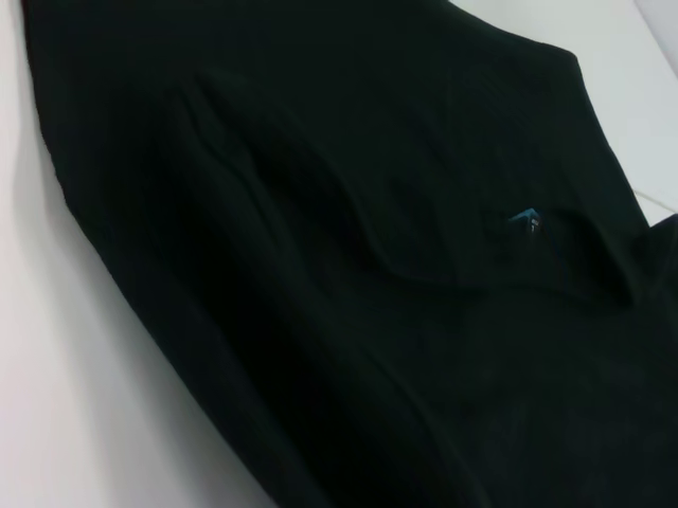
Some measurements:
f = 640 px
please estimate depth for pixel (213,435)
Tell me briefly. I'd say 20.7 centimetres.
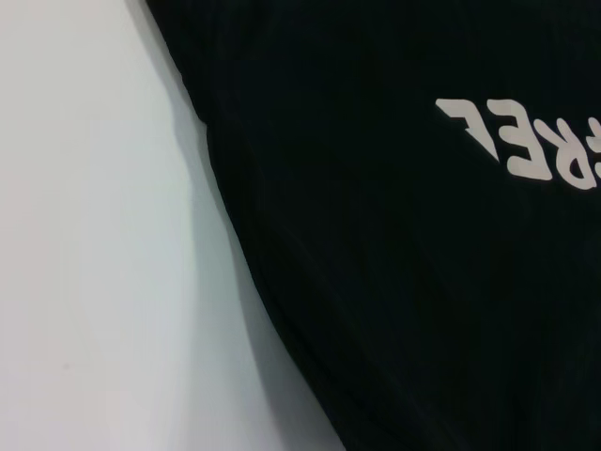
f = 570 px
please estimate depth for pixel (448,414)
Tell me briefly. I'd say 23.3 centimetres.
